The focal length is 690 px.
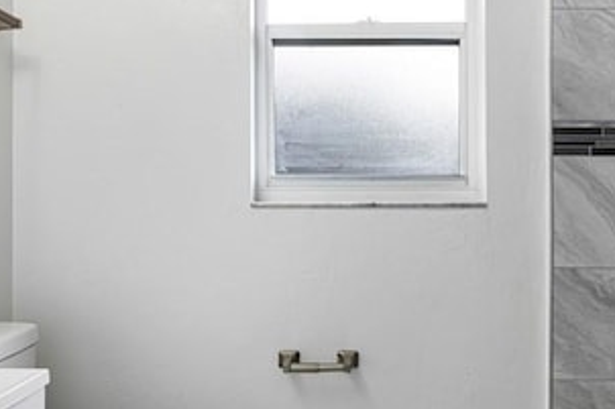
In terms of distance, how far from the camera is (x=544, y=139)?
181 cm

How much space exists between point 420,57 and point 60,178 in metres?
1.05

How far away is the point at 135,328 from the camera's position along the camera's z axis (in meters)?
1.89

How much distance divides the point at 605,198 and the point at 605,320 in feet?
1.04

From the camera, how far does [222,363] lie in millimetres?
1866

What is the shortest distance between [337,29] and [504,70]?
48 cm

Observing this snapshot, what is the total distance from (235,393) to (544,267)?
2.94 ft

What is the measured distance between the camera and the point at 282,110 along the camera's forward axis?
2002 mm

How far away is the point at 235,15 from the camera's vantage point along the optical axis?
188 cm

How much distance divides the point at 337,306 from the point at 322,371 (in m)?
0.18

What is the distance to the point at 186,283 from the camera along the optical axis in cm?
188

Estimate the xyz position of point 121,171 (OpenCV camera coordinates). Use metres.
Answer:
(-0.50, -0.09, 1.90)

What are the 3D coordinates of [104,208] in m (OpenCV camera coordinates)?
(-0.55, 0.01, 1.90)

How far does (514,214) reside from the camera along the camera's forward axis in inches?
71.7

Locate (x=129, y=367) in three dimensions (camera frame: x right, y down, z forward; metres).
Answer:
(-0.48, 0.44, 1.88)

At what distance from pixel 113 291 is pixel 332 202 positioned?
2.12 feet

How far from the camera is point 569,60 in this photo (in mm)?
1778

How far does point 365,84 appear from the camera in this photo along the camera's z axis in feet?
6.53
